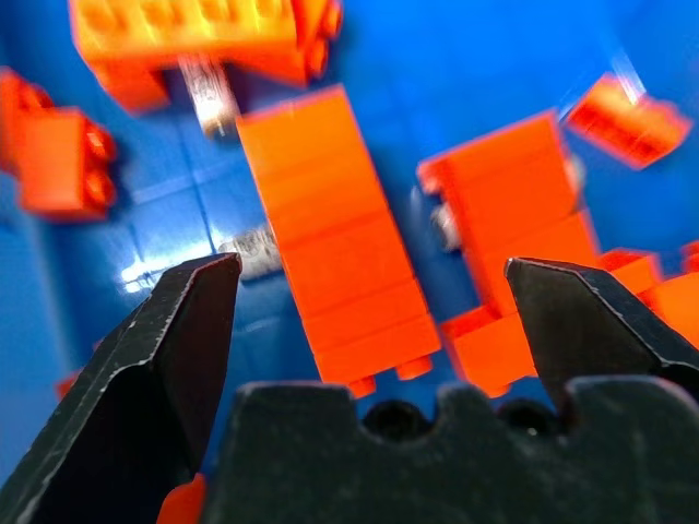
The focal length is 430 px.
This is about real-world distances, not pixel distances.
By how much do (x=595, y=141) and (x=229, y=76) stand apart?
0.127 meters

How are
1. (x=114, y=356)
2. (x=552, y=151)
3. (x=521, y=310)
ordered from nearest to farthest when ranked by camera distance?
(x=114, y=356)
(x=521, y=310)
(x=552, y=151)

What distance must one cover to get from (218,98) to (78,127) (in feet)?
0.136

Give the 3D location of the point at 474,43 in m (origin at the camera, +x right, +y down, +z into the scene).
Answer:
(0.047, -0.079, 0.153)

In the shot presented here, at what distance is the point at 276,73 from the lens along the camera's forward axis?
14.2 cm

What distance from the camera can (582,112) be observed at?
5.57 inches

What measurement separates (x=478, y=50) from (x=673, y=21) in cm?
6.5

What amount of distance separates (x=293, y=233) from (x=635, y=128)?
0.111 metres

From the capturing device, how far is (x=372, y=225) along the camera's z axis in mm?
117

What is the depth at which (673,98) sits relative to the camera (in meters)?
0.146

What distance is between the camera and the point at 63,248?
13.7 centimetres

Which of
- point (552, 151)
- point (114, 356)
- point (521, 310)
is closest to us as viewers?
point (114, 356)

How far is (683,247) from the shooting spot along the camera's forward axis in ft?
0.459

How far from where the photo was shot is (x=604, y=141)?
0.478 feet

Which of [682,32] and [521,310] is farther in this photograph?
[682,32]

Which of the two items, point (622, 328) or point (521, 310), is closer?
point (622, 328)

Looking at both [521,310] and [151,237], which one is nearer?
[521,310]

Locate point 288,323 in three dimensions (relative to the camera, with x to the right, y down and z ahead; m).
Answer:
(-0.017, 0.020, 0.136)

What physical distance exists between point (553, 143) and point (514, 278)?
0.170ft

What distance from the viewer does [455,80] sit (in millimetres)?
150

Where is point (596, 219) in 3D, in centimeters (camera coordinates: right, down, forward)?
(8.3, -1.4, 14.0)

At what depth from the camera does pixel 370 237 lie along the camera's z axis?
0.117m

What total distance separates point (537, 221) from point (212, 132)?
4.14 inches
